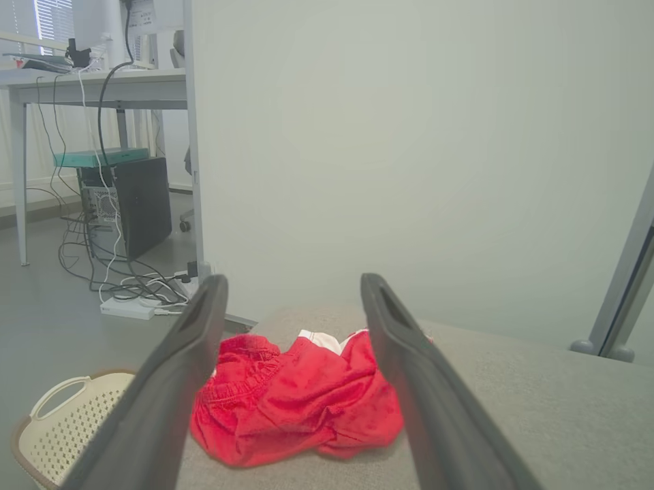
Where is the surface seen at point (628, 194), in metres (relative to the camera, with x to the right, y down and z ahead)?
(0.544, -0.090, 0.630)

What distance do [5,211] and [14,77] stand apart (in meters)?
1.058

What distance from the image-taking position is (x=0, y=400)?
0.710m

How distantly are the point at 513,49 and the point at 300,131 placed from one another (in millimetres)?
432

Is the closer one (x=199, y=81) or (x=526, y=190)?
(x=526, y=190)

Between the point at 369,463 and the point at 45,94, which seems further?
the point at 45,94

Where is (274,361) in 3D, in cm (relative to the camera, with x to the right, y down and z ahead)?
(-5.1, 11.5, 32.5)

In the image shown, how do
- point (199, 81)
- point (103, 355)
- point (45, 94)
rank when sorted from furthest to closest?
point (45, 94) → point (103, 355) → point (199, 81)

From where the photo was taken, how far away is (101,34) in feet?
3.297

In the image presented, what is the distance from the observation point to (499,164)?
682mm

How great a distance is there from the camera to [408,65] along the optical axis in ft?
2.245

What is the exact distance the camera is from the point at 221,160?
86.7 centimetres

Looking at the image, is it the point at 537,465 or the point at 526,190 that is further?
the point at 526,190

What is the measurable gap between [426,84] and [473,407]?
2.390 feet

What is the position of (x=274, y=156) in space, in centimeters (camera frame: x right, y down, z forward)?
(-12.7, -21.6, 81.9)

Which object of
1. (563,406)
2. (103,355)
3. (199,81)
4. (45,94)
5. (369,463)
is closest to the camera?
(369,463)

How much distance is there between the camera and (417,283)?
797 mm

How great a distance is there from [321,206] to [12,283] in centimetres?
137.0

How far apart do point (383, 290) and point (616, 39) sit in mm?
757

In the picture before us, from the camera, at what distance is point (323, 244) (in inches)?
33.25

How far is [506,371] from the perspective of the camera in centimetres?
38.2

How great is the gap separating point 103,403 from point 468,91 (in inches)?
37.69

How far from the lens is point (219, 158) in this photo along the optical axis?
86.5 cm
